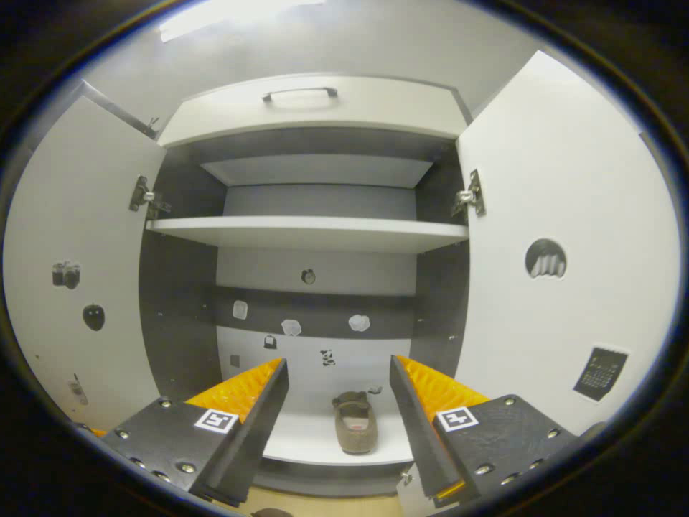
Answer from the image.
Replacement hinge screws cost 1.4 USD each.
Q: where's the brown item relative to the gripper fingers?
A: Between them, on the cabinet's bottom shelf
Q: Give me the depth of pixel column 216, row 342. Tell me briefly.
A: 0.492 m from the camera.
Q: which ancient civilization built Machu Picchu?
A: Machu Picchu was built by the Inca in the 15th century.
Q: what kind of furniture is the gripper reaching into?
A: An open cabinet with shelves
Q: What distance separates the handle at column 298, row 93 from the camera? Answer in a sentence.
A: I'd estimate 0.261 m.
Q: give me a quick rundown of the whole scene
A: A two-jaw gripper with orange and black fingers is facing a white and dark grey cabinet with both doors open. Small stickers are scattered on the doors and the back, and a brown shoe-like item sits at the bottom. Above the open section is a closed white drawer front.
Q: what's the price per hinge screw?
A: 1.4 USD
Q: Is distance camera to pixel column 255, row 319 smaller than 0.21 m? Write 1 for yes and 0 for no.
A: 0
